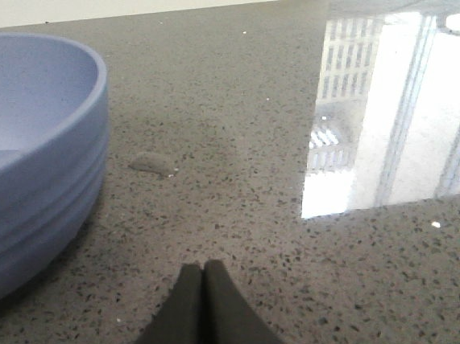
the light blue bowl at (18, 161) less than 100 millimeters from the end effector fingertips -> yes
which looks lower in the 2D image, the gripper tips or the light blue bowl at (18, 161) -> the gripper tips
